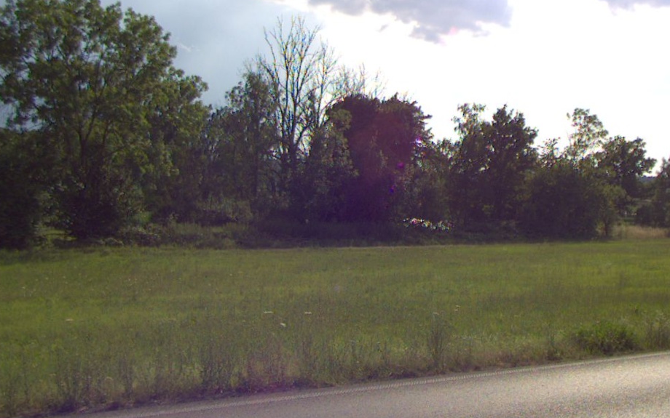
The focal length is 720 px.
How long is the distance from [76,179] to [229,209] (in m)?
14.3

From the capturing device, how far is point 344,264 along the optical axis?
31.0 metres

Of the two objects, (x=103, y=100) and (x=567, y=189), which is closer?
(x=103, y=100)

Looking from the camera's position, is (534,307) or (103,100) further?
(103,100)

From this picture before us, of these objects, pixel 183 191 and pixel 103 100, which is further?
pixel 183 191

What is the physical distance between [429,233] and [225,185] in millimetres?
18463

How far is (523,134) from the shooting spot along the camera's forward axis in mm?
73776

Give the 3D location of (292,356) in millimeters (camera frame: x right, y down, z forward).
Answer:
(-572, 1953, 9790)

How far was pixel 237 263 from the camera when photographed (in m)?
29.8

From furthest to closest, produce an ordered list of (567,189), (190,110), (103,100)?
(567,189)
(190,110)
(103,100)

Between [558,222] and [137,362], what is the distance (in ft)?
229

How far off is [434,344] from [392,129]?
5247 cm

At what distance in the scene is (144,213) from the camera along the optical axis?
4770 cm

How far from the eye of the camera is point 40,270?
76.2 ft

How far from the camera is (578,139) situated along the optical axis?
78134 mm

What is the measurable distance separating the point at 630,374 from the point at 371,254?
2843 cm

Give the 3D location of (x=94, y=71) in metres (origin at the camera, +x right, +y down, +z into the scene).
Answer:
(-13.14, -7.22, 40.10)

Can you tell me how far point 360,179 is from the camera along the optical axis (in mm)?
63581

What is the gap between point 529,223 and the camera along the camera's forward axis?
67.7 metres

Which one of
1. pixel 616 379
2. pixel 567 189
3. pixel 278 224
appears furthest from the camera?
pixel 567 189

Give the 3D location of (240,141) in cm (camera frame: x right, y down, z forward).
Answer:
(-778, -538, 6002)

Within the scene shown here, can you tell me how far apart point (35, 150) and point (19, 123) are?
1.58 meters

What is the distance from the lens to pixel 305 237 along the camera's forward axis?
153 feet
